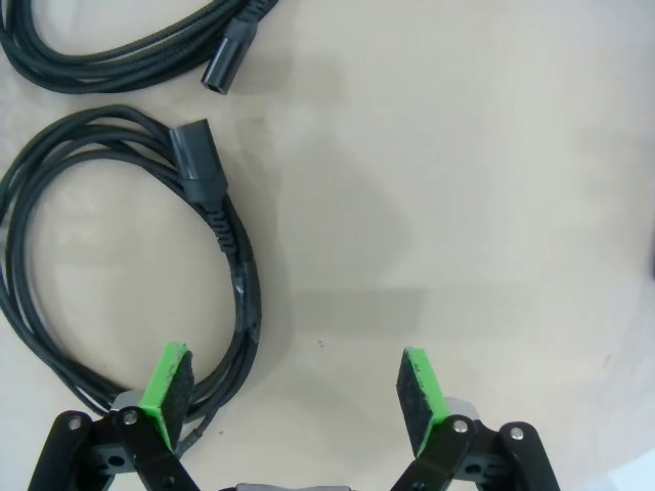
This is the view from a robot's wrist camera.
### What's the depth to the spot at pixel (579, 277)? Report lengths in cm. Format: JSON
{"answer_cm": 20.2}

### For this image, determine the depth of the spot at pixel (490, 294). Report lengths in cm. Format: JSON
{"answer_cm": 19.6}

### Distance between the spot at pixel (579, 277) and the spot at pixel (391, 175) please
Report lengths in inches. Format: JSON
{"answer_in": 5.7}

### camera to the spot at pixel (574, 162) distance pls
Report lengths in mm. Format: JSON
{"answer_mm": 179}

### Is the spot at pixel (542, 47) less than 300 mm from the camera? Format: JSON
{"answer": true}

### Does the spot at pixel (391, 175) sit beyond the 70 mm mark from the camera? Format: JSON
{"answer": true}

